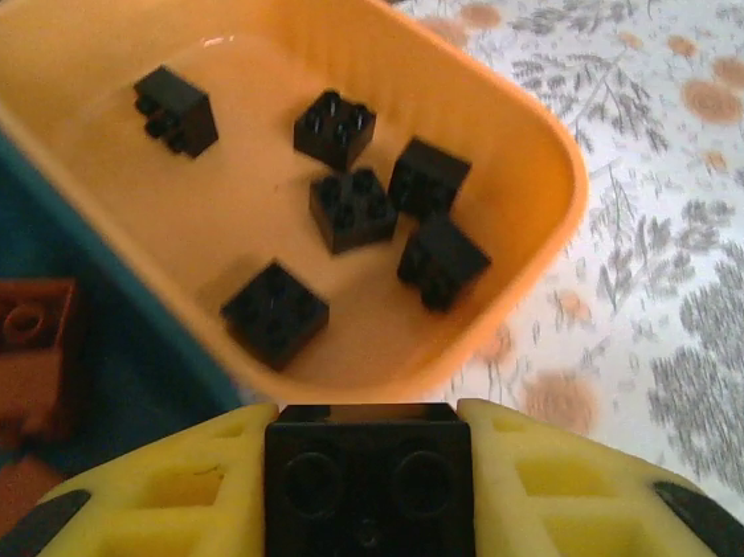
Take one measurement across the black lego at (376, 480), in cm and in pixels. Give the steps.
Actual span ≈ 2.7 cm
Opposite edges: (264, 480), (471, 480)
Apparent span = 471 - 264 = 207 px
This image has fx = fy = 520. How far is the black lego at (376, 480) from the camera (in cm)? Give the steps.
Distance from the camera = focal length × actual span / apparent span = 520 × 2.7 / 207 = 6.8 cm
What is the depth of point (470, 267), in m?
0.207
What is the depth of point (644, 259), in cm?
25.9
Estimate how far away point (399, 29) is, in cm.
24.1
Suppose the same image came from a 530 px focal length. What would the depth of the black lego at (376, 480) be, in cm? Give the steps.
Distance from the camera = focal length × actual span / apparent span = 530 × 2.7 / 207 = 6.9 cm
